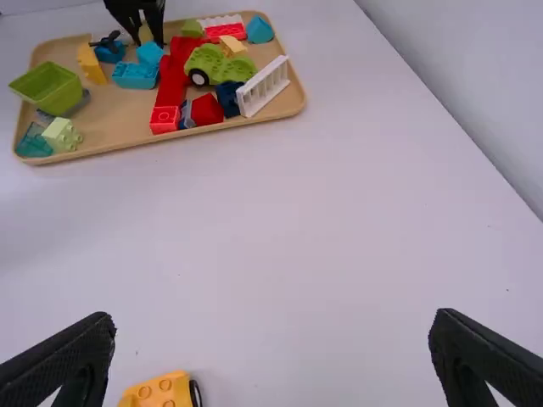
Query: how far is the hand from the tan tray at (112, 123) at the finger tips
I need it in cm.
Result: Estimated at 43.3 centimetres.
